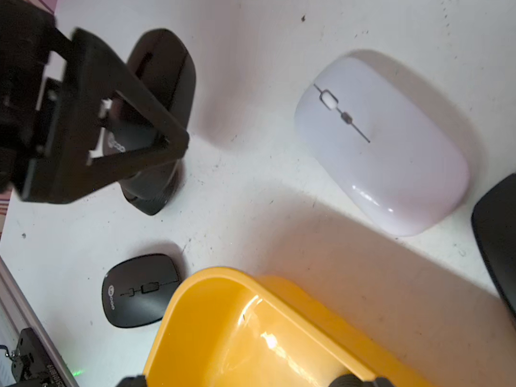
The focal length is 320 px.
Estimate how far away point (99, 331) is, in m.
0.350
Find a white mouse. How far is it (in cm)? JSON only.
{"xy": [382, 150], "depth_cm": 18.4}
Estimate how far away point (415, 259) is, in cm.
18.8
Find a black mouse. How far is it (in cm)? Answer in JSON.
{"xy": [140, 285], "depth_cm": 28.2}
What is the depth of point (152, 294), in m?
0.278
